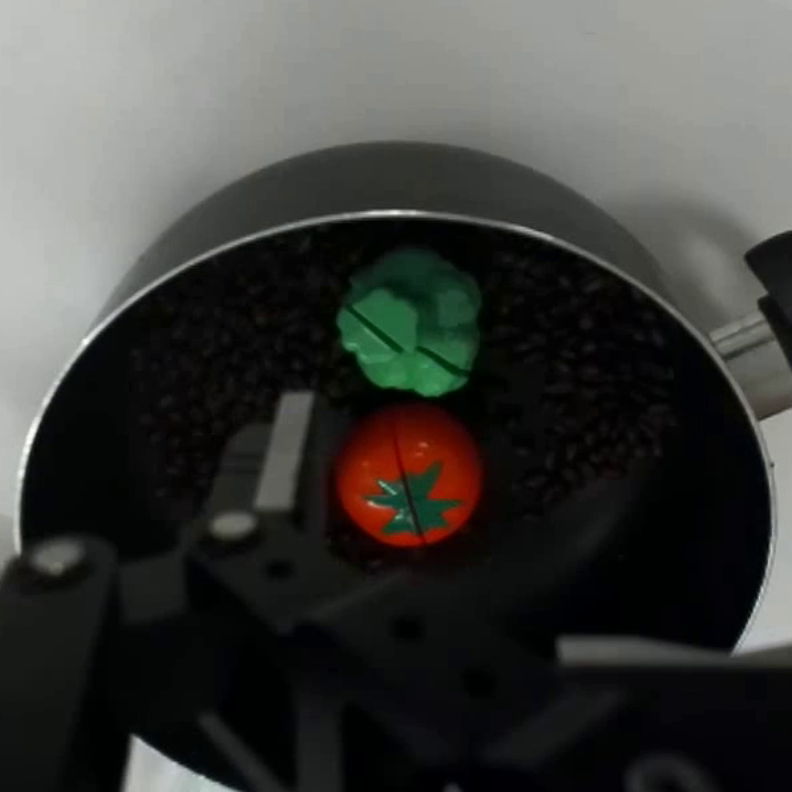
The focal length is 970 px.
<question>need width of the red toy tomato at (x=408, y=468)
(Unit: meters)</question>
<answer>0.057 m wide.</answer>
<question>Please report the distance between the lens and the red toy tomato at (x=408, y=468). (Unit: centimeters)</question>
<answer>37.5 cm or so.</answer>
